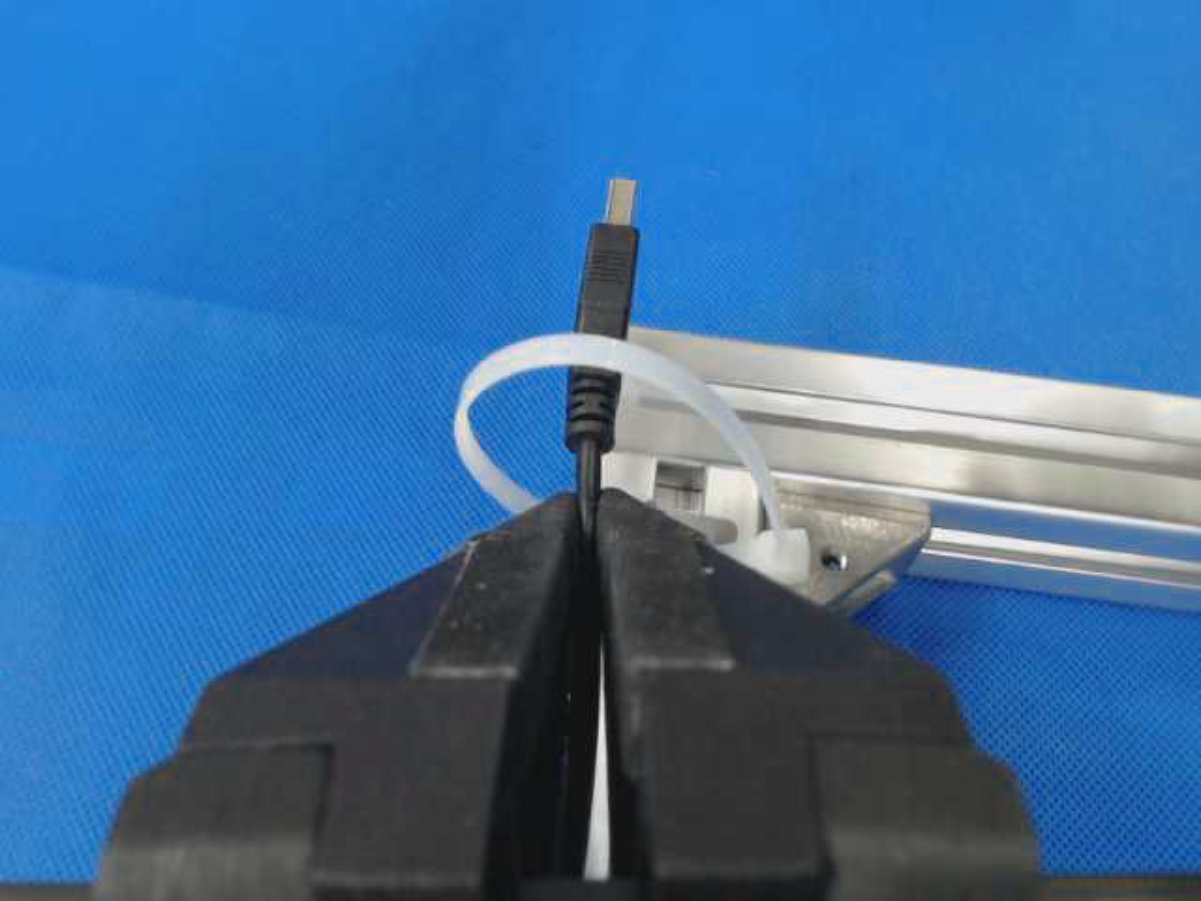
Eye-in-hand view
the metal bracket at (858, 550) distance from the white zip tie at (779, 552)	2.2 cm
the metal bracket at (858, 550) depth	20.0 cm
